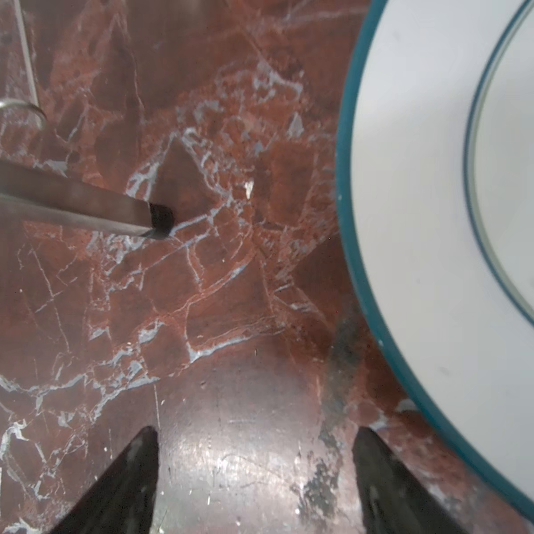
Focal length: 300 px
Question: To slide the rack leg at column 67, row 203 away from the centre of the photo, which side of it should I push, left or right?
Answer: right

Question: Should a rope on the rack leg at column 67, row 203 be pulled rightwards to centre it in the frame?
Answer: yes

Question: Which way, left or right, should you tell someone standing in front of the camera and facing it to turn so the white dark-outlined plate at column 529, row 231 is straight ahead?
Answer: left

